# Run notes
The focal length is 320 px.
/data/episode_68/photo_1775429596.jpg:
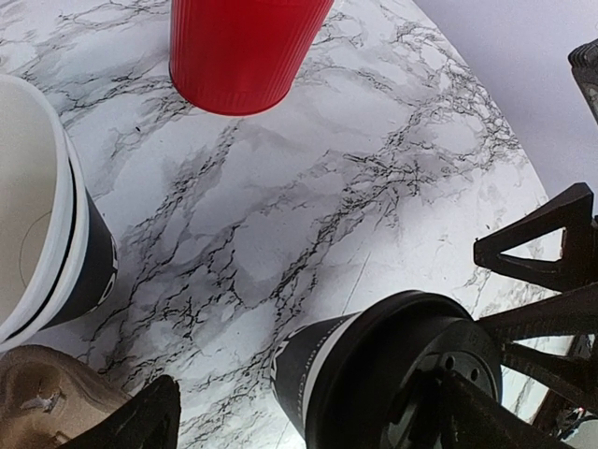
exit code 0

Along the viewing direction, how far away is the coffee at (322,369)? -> 0.094m
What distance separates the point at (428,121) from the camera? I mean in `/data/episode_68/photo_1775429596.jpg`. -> 0.302m
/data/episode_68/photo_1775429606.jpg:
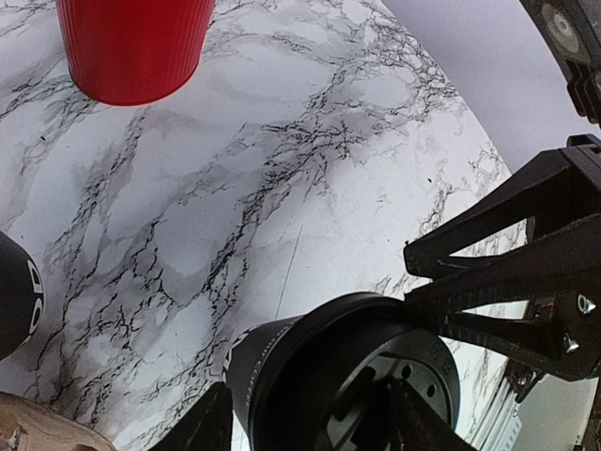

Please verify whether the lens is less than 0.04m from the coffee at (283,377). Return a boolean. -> false
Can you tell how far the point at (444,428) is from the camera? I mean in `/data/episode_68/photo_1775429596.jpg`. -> 0.083m
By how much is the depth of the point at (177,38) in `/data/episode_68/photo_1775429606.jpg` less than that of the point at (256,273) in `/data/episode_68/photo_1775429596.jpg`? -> 0.051m
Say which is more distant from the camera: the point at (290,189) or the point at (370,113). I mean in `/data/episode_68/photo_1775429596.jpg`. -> the point at (370,113)
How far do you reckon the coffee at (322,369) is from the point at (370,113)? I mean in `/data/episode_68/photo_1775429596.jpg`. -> 0.243m
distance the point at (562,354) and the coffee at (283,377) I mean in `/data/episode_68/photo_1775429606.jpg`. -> 0.099m
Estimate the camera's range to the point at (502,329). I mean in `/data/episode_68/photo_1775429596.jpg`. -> 0.104m
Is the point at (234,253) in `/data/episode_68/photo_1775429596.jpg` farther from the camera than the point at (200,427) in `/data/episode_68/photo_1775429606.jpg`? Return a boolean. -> true
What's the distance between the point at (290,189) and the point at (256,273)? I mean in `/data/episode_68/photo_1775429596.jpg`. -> 0.066m
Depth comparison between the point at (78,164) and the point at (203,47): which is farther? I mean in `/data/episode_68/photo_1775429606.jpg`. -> the point at (203,47)
